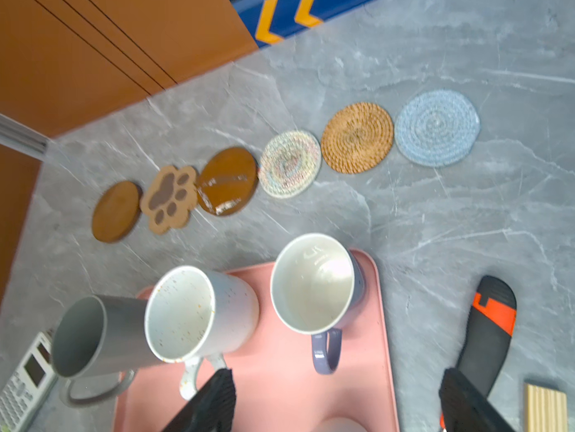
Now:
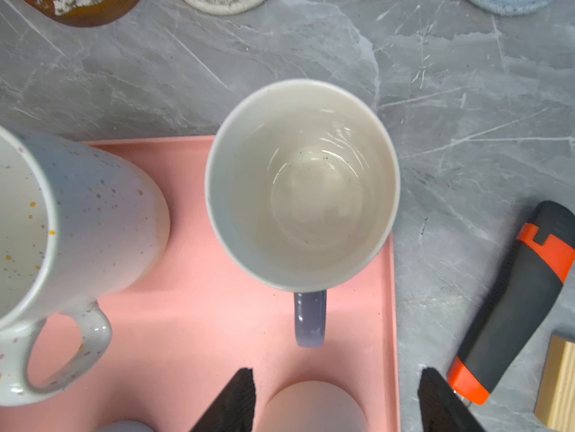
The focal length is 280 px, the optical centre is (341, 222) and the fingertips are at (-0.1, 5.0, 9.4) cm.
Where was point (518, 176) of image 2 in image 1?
[470, 260]
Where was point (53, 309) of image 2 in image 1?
[207, 351]
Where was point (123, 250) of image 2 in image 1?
[236, 324]
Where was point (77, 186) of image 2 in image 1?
[221, 291]
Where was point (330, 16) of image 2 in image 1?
[341, 187]
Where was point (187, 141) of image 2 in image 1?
[267, 265]
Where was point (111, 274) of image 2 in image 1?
[231, 337]
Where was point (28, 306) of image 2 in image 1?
[200, 347]
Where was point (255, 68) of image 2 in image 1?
[303, 220]
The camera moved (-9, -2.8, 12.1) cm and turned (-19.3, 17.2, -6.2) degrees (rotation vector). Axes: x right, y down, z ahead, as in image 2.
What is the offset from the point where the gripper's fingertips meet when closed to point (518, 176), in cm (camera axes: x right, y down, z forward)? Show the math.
In image 1: (470, 260)
Lens distortion: small
Without the rotation = (470, 260) rotated by (19.3, -17.2, 6.2) degrees = (379, 173)
Shift in x = 379 − 518 = -139 px
Pixels from centre = 379 − 341 = 38 px
Depth = (focal length × move right − pixels from centre × move ahead) ÷ shift = (280 × (-9) − 38 × 12.1) ÷ (-139) = (-2520 − 459.8) ÷ (-139) = -2979.8 ÷ (-139) = 21.4 cm
Right of the camera ≈ 13.6 cm
Down from the camera ≈ -3.3 cm
Offset = (right, down, depth) − fingertips = (13.6, -3.3, 21.4) − (-0.1, 5.0, 9.4) = (13.7, -8.3, 12.0) cm
Between the fingers? no
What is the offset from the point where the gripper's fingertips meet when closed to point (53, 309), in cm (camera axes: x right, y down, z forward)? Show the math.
In image 1: (207, 351)
Lens distortion: small, but non-square pixels can throw off triangulation
Depth ≈ 13.2 cm
Right of the camera ≈ -13.6 cm
Down from the camera ≈ 3.8 cm
Offset = (right, down, depth) − fingertips = (-13.6, 3.8, 13.2) − (-0.1, 5.0, 9.4) = (-13.5, -1.2, 3.8) cm
Between the fingers? no
